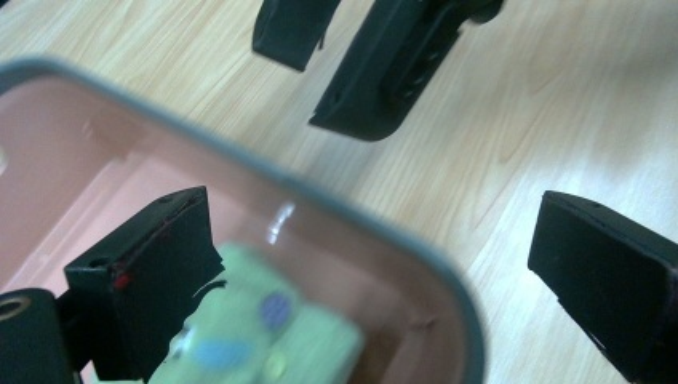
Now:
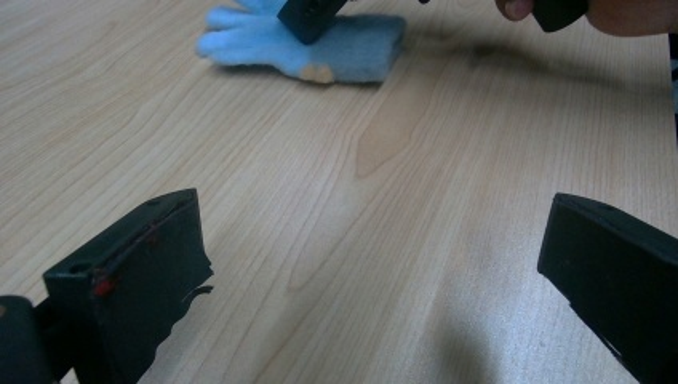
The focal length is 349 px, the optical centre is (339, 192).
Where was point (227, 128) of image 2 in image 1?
hidden
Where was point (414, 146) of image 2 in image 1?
[568, 69]
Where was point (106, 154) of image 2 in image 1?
hidden
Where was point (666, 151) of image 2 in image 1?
out of view
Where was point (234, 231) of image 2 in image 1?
[458, 126]
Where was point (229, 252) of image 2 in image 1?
[459, 139]
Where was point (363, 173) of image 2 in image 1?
[534, 89]
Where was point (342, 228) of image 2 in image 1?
[526, 125]
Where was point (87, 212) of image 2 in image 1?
hidden
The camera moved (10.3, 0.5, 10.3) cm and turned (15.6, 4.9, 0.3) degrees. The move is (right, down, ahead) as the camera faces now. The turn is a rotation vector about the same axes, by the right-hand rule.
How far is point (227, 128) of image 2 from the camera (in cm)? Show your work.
In image 1: hidden, so can't triangulate
Depth ≈ 17.9 cm
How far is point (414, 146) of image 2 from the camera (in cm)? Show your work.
In image 1: (568, 69)
Lens distortion: small
Without the rotation = (568, 69) rotated by (-15.6, -4.9, -0.3) degrees = (516, 171)
Shift in x = 516 − 414 = 102 px
Pixels from centre = 516 − 339 = 177 px
Depth = (focal length × move right − pixels from centre × move ahead) / shift = (349 × 10.3 − 177 × 10.3) / 102 = (3594.7 − 1823.1) / 102 = 1771.6 / 102 = 17.4 cm
